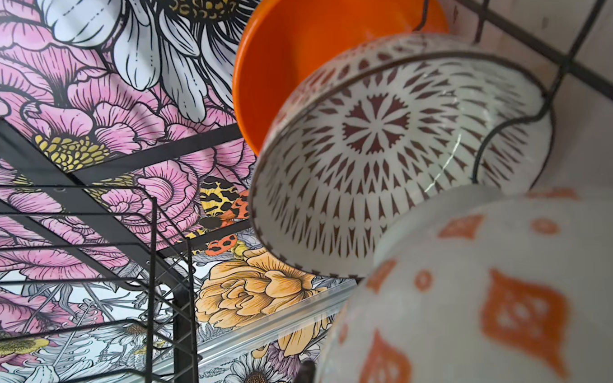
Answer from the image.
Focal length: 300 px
(1) Depth of the spot at <427, 94> from the viewer?
A. 11 inches
B. 3 inches
C. 5 inches
Solution: C
(2) Report the depth value at the spot at <40, 316>.
A. 29 inches
B. 19 inches
Solution: B
(3) how far is it the spot at <343, 141> to the spot at <544, 8>
A. 2 inches
B. 4 inches
Solution: B
